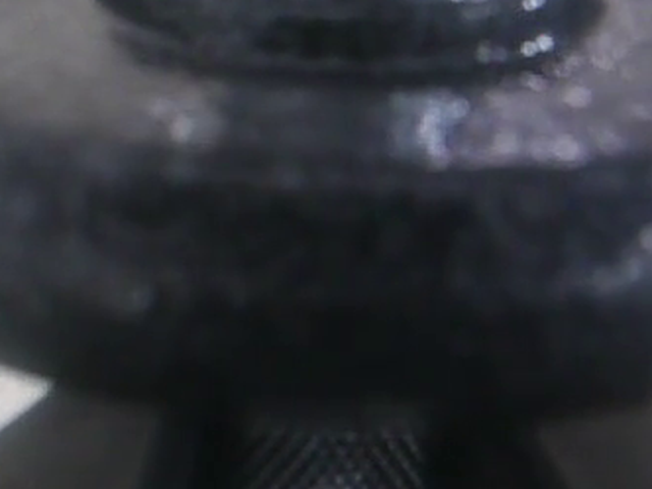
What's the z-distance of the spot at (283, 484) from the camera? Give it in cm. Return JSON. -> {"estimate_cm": 9.6}
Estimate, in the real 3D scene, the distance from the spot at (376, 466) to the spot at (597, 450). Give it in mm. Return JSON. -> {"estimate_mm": 24}
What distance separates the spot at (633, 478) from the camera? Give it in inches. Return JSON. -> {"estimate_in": 2.9}
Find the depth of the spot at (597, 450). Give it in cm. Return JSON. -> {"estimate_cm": 8.0}
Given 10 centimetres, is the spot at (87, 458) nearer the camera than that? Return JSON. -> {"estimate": true}
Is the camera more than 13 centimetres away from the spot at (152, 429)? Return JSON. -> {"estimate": false}
